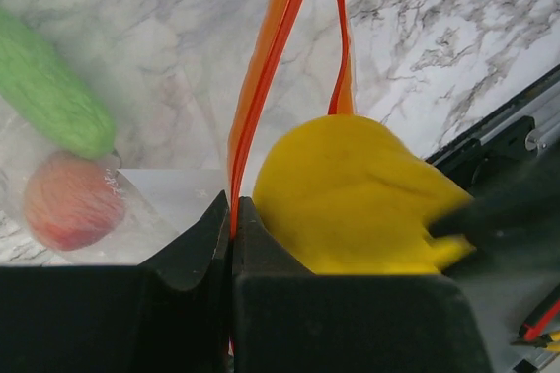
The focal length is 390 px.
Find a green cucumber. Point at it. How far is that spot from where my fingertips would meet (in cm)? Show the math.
Where the fingertips would meet: at (233, 205), depth ≈ 14.9 cm
Green cucumber: at (5, 52), depth ≈ 24.9 cm
Ahead = object depth - fingertip depth = 24.9 - 14.9 = 10.0 cm
Right of the fingertips ≈ -15.3 cm
Down from the fingertips ≈ -8.6 cm
Straight-line distance = √(ahead² + right² + down²) = √(10.0² + (-15.3)² + (-8.6)²) = 20.2 cm
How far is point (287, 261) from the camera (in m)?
0.082
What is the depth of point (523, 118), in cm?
51.0
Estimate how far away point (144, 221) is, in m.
0.321
